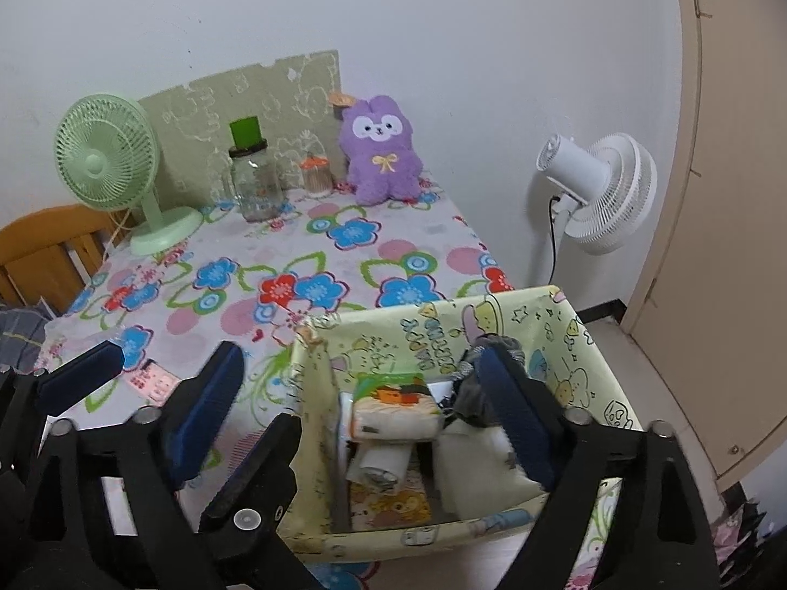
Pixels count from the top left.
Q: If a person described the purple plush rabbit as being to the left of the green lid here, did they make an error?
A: yes
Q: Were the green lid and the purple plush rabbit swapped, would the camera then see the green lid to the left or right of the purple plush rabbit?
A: right
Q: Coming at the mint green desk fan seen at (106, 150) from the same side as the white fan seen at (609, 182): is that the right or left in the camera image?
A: right
